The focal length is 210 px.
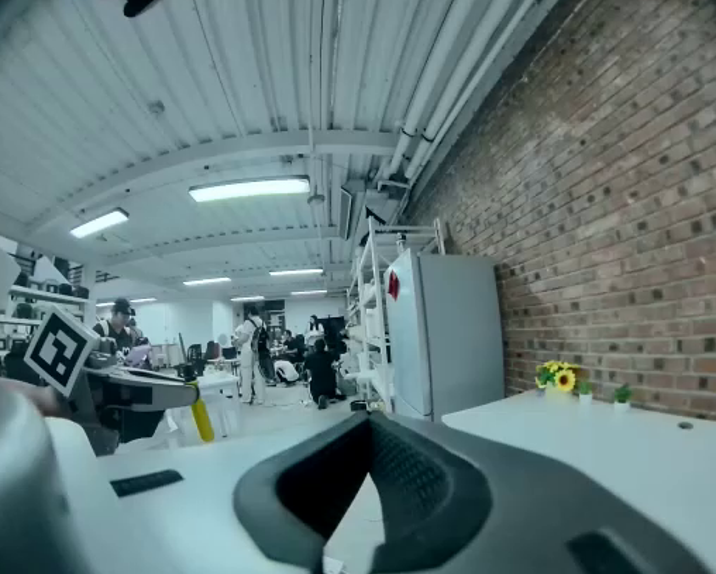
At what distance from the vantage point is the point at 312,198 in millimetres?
2177

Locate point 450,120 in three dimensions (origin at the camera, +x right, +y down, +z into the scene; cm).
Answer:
(61.6, -116.8, 122.1)

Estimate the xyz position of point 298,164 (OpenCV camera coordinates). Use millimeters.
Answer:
(-659, -1354, 2177)

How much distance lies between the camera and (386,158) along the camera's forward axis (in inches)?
76.09

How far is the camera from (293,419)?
8.088 feet

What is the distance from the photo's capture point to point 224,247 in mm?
3635

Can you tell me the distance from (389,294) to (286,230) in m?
2.94

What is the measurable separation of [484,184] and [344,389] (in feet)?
11.24

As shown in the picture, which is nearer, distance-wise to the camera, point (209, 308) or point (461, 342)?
point (461, 342)

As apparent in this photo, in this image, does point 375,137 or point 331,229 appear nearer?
point 375,137

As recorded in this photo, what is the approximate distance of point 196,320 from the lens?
3.81 m

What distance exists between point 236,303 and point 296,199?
2509mm

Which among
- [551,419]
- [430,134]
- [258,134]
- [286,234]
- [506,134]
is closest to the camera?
[551,419]

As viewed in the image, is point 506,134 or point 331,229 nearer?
point 506,134

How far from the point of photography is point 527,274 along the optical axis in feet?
3.06

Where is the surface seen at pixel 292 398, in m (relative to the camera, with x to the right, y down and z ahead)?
(-1.160, 1.911, 3.323)

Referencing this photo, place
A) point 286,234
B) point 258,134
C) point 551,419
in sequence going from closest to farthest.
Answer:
point 551,419
point 258,134
point 286,234

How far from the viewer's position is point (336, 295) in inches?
175.06

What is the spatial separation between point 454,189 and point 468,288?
96.6 centimetres

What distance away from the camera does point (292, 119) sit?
1607 mm

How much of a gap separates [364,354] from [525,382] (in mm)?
1801

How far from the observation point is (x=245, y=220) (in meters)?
3.23

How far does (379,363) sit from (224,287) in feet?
11.62
